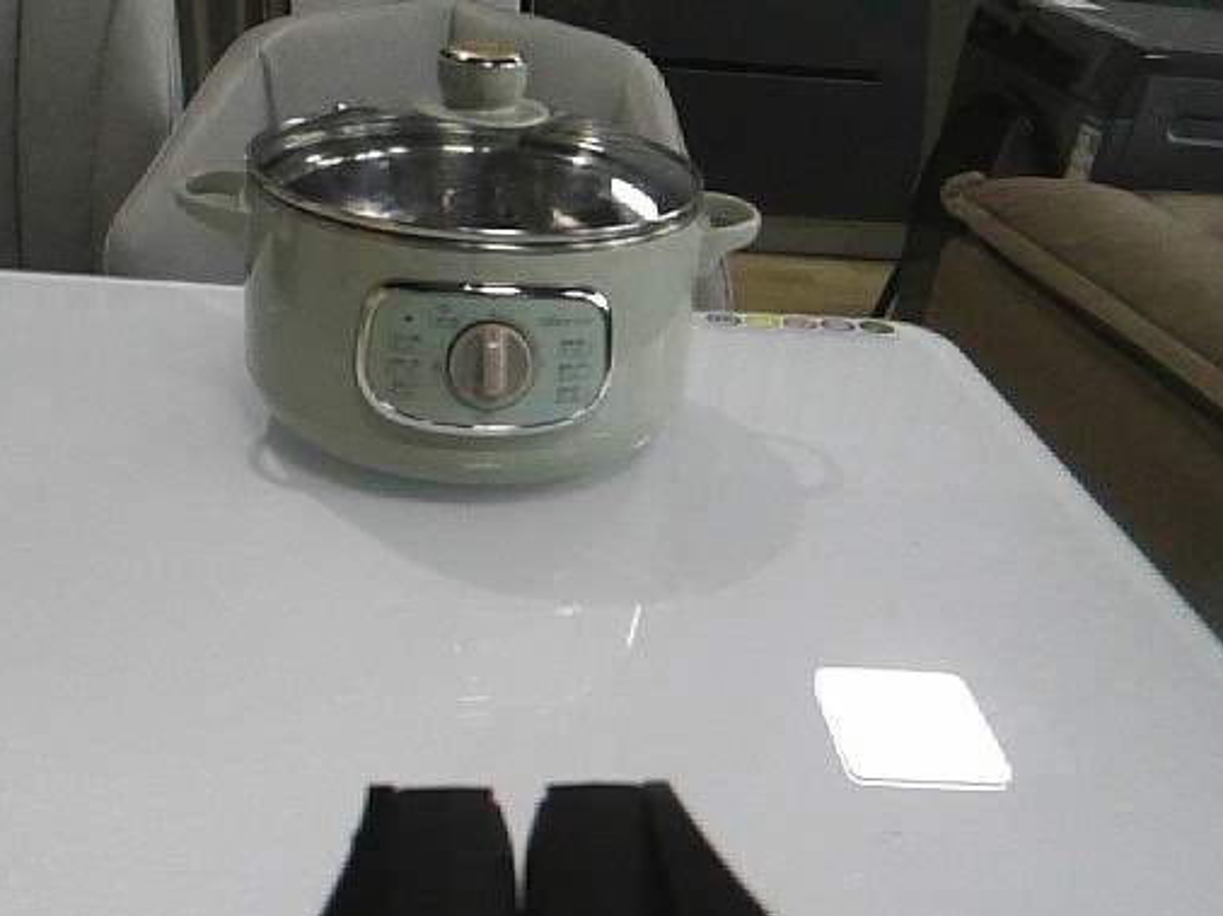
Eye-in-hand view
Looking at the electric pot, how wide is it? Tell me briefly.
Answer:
Around 25.3 centimeters, I'd say.
